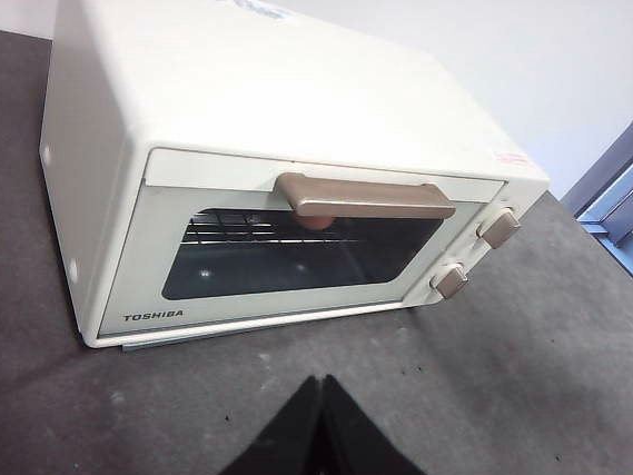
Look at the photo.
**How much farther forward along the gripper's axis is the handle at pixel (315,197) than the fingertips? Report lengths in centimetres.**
Close to 17.4 centimetres.

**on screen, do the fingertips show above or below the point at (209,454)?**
The fingertips appear above the point at (209,454) in the picture.

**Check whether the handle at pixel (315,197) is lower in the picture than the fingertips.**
No.

